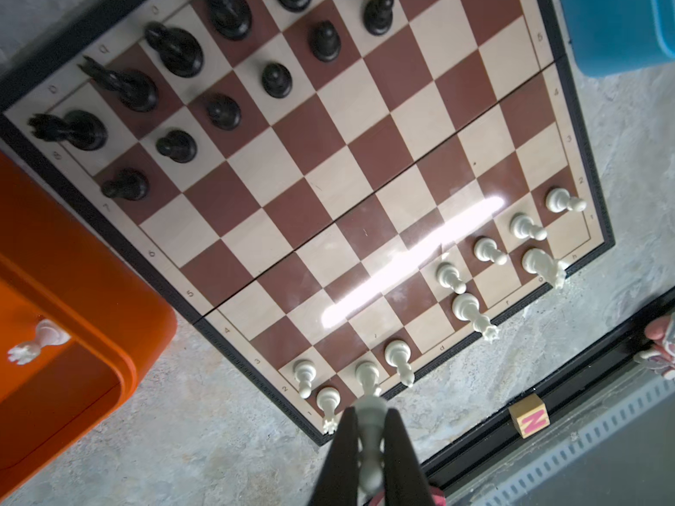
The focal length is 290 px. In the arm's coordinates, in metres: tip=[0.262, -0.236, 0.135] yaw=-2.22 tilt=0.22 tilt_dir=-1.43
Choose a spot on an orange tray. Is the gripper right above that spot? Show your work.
Orange tray: pixel (70, 265)
Going straight down, the gripper lands at: (338, 280)
Gap right in the picture ≈ -0.141 m
Gap up in the picture ≈ 0.025 m
Picture right, in the arm's axes = (cos(yaw), sin(yaw)) = (cos(-2.22), sin(-2.22)) = (-0.605, -0.797)
Picture up, in the arm's axes = (-sin(yaw), cos(yaw)) = (0.797, -0.605)
Move = gap right * picture right + gap up * picture up = -0.141 * (-0.605, -0.797) + 0.025 * (0.797, -0.605) = (0.105, 0.097) m
New position = tip + move = (0.262, -0.236) + (0.105, 0.097) = (0.367, -0.139) m
Length of the move = sqrt(0.105^2 + 0.097^2) = 0.143 m
Lined up (within 0.02 m)? 0.143 >= 0.02, so no
